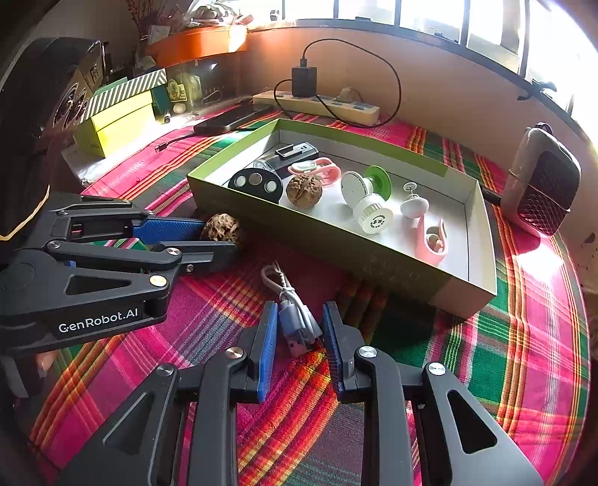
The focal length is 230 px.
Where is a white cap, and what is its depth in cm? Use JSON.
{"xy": [370, 213], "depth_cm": 15.4}
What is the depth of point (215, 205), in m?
0.17
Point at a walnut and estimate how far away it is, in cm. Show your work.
Location: (304, 189)
Endpoints: (289, 182), (319, 199)
Span in pixels = √((319 - 289)² + (199 - 182)²) = 34 px
Physical span ≈ 2.8 cm
Distance from the camera = focal length · physical span / span in pixels = 230 · 2.8 / 34 = 18.9 cm
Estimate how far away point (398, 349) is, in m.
0.12
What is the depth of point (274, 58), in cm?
42.7
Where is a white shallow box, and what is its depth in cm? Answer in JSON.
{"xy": [462, 284], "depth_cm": 10.5}
